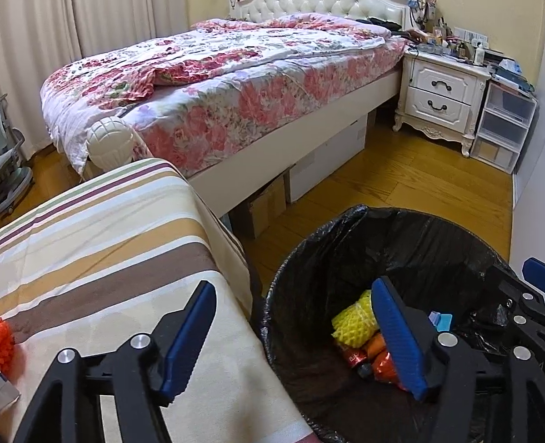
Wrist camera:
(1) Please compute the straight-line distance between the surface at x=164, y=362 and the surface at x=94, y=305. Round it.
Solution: Close to 13 centimeters.
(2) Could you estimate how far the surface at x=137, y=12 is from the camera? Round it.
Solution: 196 centimeters from the camera.
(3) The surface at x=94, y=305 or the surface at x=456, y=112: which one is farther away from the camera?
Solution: Probably the surface at x=456, y=112.
